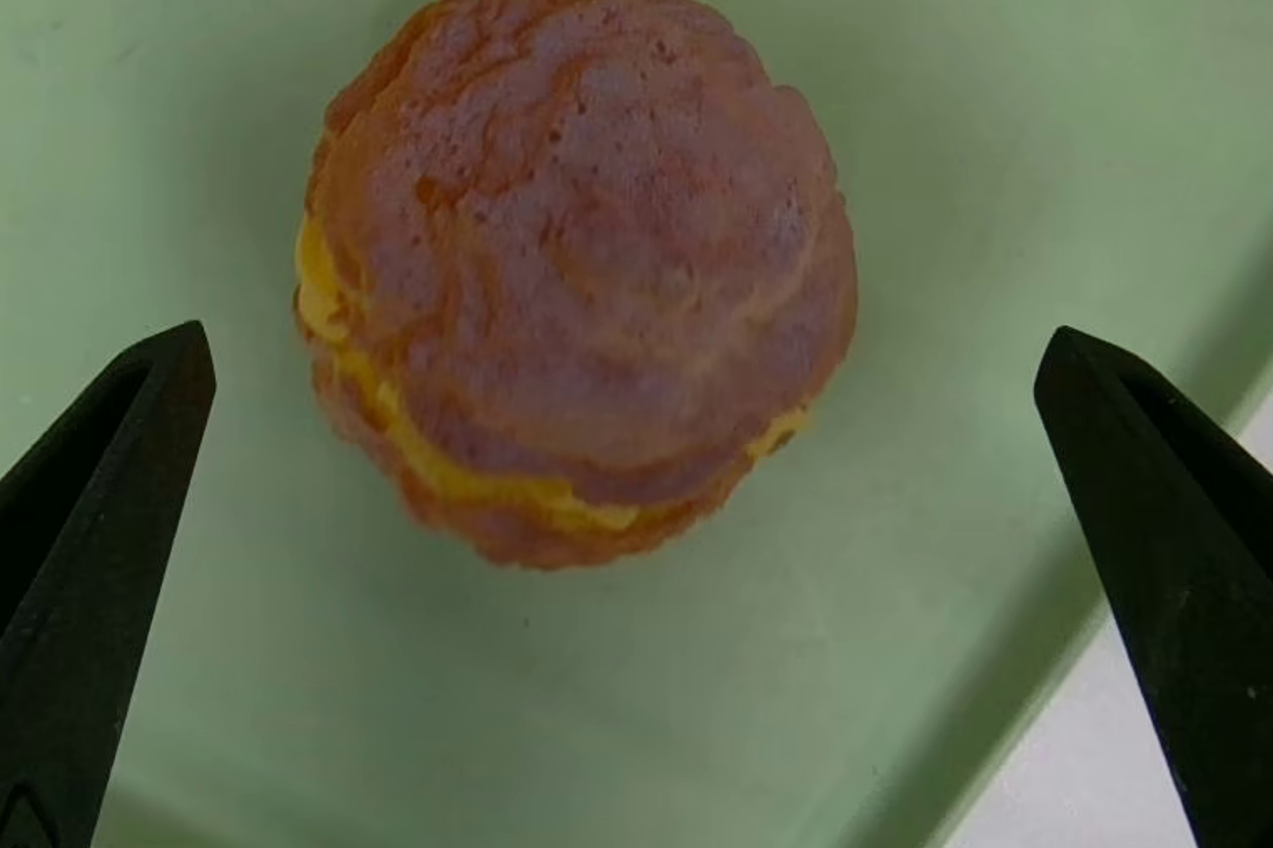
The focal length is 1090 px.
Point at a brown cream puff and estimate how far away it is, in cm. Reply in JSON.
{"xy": [577, 256], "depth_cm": 11.1}
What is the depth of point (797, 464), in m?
0.175
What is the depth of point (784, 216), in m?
0.116
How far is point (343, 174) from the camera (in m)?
0.121
